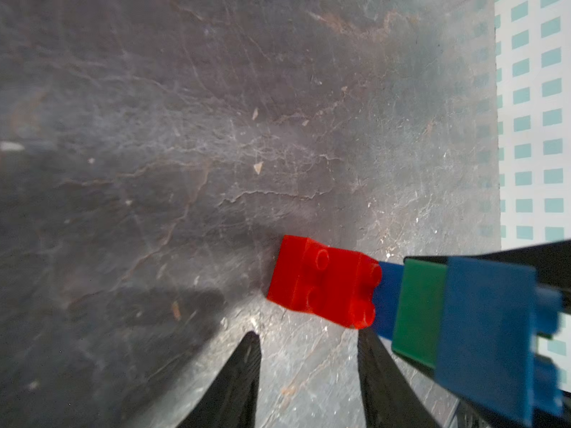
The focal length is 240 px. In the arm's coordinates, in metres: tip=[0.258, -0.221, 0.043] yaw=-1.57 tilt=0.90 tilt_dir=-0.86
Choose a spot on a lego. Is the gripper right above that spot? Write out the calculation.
Lego: pixel (324, 284)
Spot straight below the gripper: (262, 322)
Offset right in the image ≈ 0.021 m
Offset up in the image ≈ 0.018 m
Image right, in the arm's axes = (cos(yaw), sin(yaw)) = (cos(-1.57), sin(-1.57)) = (0.001, -1.000)
Image up, in the arm's axes = (-sin(yaw), cos(yaw)) = (1.000, 0.001)
Move = offset right · image right + offset up · image up = 0.021 · (0.001, -1.000) + 0.018 · (1.000, 0.001) = (0.018, -0.021) m
New position = tip + move = (0.258, -0.221) + (0.018, -0.021) = (0.276, -0.242) m
Length of the move = √(0.018² + (-0.021)²) = 0.028 m
Lined up (within 0.02 m)? 0.028 ≥ 0.02, so no
